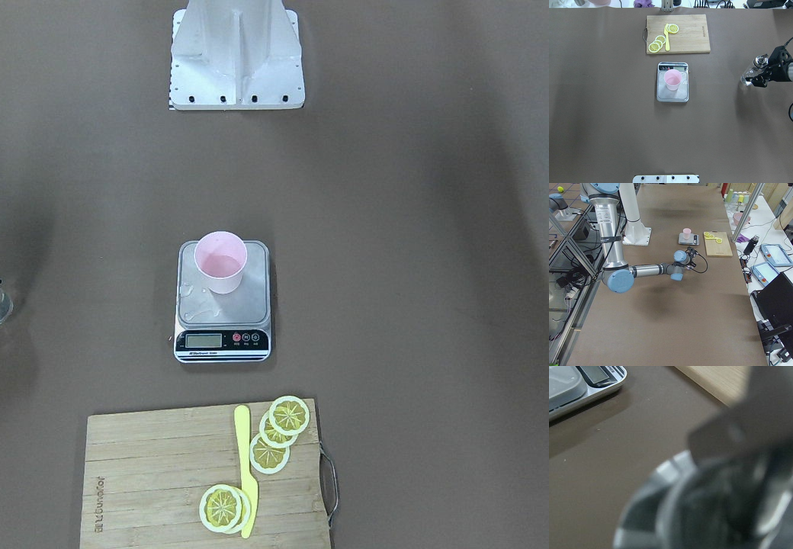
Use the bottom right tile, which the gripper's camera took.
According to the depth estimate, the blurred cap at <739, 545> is 6.6 inches from the camera.
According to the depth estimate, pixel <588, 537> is 10.0 inches from the camera.
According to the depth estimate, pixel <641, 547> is 7.3 inches from the camera.
